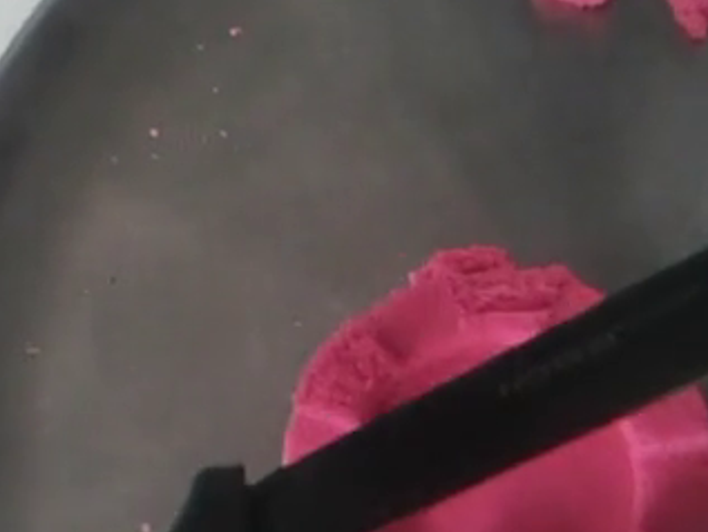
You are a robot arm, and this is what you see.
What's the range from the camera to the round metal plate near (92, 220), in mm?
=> 212 mm
